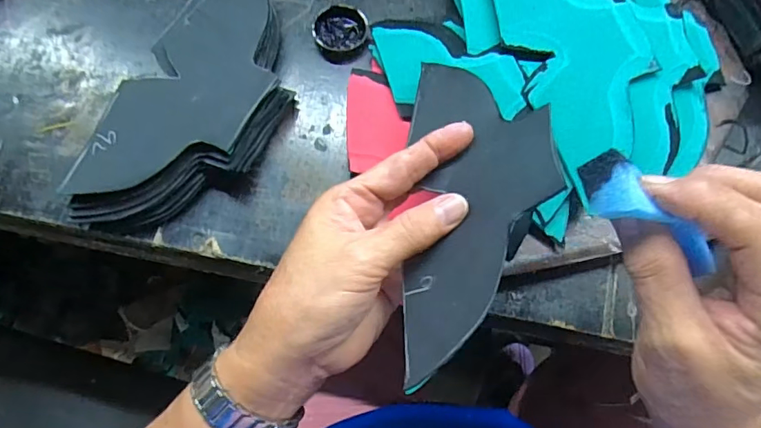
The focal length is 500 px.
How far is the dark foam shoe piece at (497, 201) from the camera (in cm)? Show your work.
Opposite edges: (427, 62), (417, 390)
Physical size ≈ 16.3 cm
Apparent size = √((427 − 417)² + (390 − 62)²) = 328 px
Depth = focal length × physical size ÷ apparent size = 500 × 16.3 ÷ 328 = 24.8 cm
